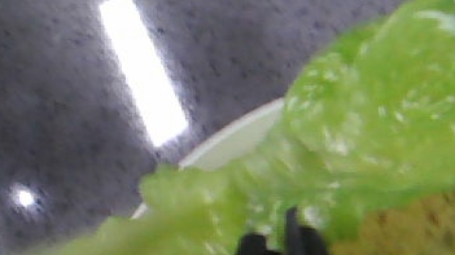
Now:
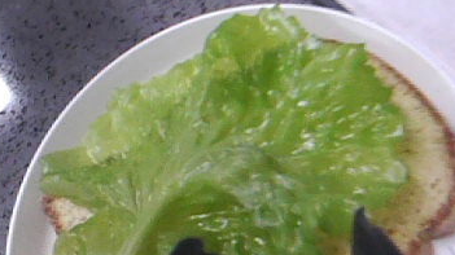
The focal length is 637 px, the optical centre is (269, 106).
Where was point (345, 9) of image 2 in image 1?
out of view
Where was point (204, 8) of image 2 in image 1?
hidden
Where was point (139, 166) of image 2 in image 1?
hidden
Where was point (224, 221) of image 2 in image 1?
out of view
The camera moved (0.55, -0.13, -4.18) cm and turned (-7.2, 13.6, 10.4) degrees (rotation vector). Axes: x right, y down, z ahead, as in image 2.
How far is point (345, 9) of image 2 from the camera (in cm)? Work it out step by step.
Match in image 1: out of view, so can't triangulate
Estimated depth ≈ 28.0 cm
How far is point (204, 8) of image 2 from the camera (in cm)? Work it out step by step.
Match in image 1: hidden, so can't triangulate
Estimated depth ≈ 30.3 cm
